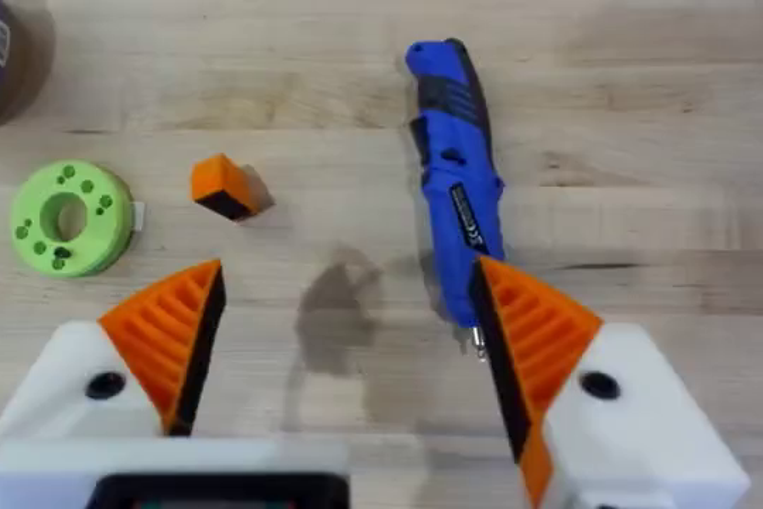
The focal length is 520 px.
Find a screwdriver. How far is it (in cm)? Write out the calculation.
Pixel: (451, 126)
Endpoints: (429, 205), (502, 191)
Size in pixels = sqrt((502 - 429)^2 + (205 - 191)^2) = 74 px
Physical size ≈ 5.1 cm
Depth = focal length * physical size / size in pixels = 520 * 5.1 / 74 = 35.8 cm
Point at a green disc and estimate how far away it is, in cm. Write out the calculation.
Pixel: (71, 181)
Endpoints: (12, 218), (132, 218)
Size in pixels = 132 - 12 = 120 px
Physical size ≈ 9.0 cm
Depth = focal length * physical size / size in pixels = 520 * 9.0 / 120 = 39.0 cm
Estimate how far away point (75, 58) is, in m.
0.421
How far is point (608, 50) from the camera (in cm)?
39.2
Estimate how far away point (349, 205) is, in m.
0.393
